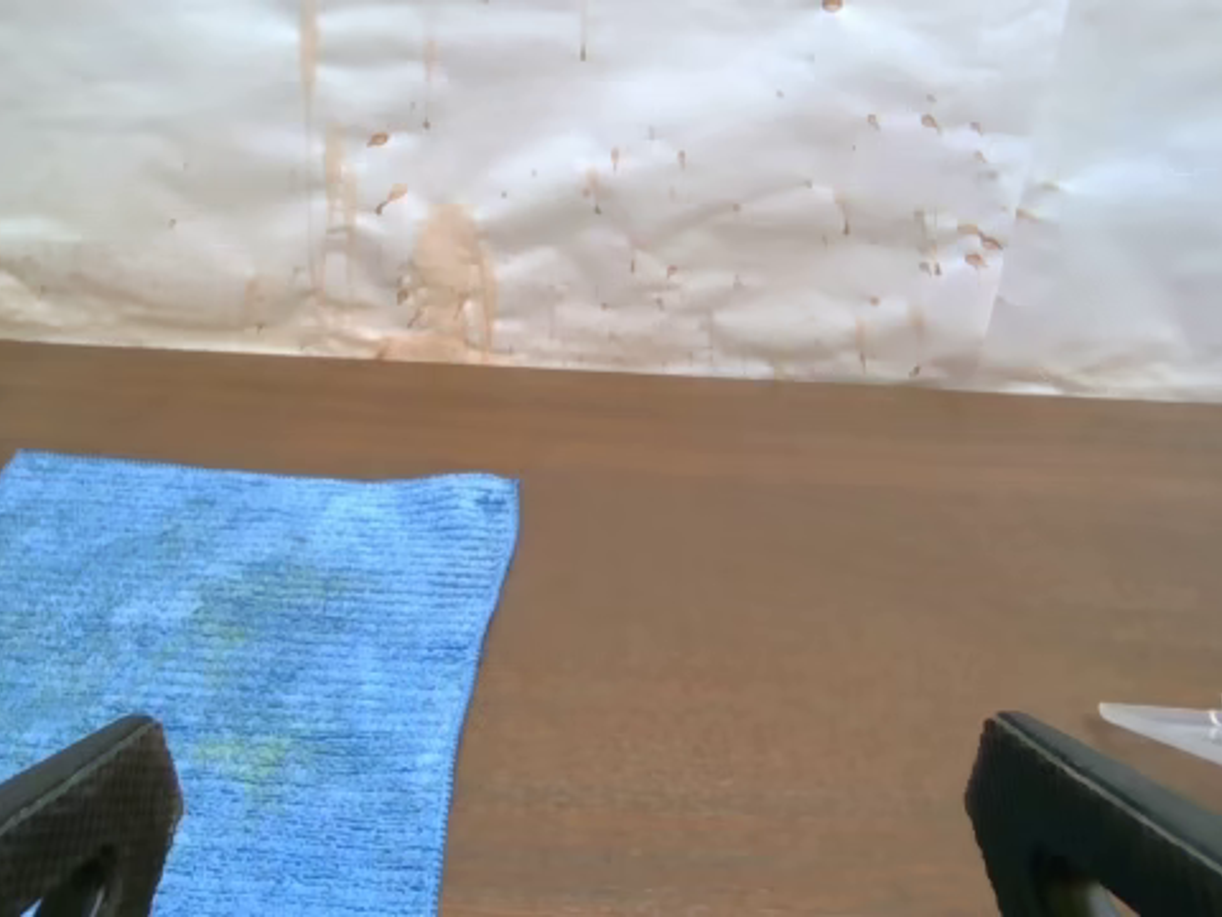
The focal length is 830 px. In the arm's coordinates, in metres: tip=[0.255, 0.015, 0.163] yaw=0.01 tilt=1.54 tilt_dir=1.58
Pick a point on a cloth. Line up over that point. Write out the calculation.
Cloth: pixel (138, 612)
Where the gripper would land: below the image
Gap right in the image ≈ -0.190 m
Gap up in the image ≈ 0.206 m
Image right, in the arm's axes = (cos(yaw), sin(yaw)) = (cos(0.01), sin(0.01)) = (1.000, 0.010)
Image up, in the arm's axes = (-sin(yaw), cos(yaw)) = (-0.010, 1.000)
Move = gap right × image right + gap up × image up = -0.190 × (1.000, 0.010) + 0.206 × (-0.010, 1.000) = (-0.192, 0.204) m
Target = tip + move = (0.255, 0.015) + (-0.192, 0.204) = (0.063, 0.219) m
Distance to move = √((-0.192)² + 0.204²) = 0.280 m
Already lined up (within 0.02 m)? 0.280 ≥ 0.02, so no
